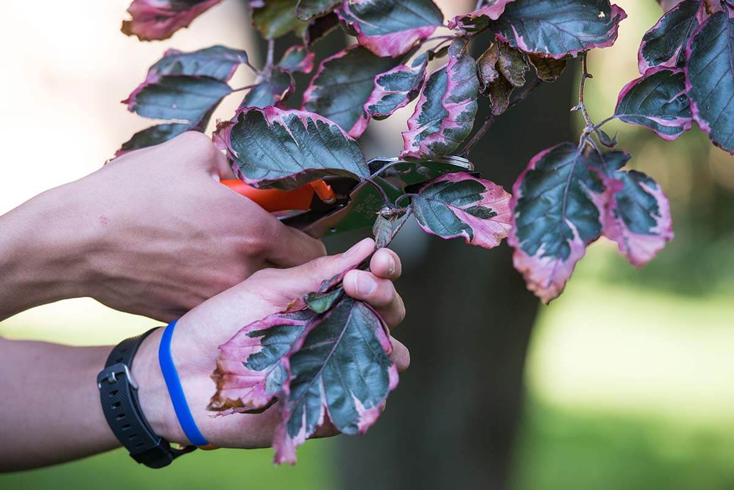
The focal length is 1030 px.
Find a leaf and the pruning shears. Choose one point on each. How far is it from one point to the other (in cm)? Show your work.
Leaf: at (336, 378), depth ≈ 45.3 cm
Pruning shears: at (349, 194), depth ≈ 56.2 cm
Offset in the image plane ≈ 8.7 cm
Depth offset = 56.2 - 45.3 = 10.9 cm
Straight-line distance = sqrt(offset in the image plane^2 + depth offset^2) = sqrt(8.7^2 + 10.9^2) = 13.9 cm
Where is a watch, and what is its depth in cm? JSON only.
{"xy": [131, 409], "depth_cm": 62.5}
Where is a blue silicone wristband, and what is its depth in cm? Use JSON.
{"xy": [177, 389], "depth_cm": 58.7}
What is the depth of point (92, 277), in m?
0.593
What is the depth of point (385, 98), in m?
0.487
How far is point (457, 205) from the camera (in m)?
0.481
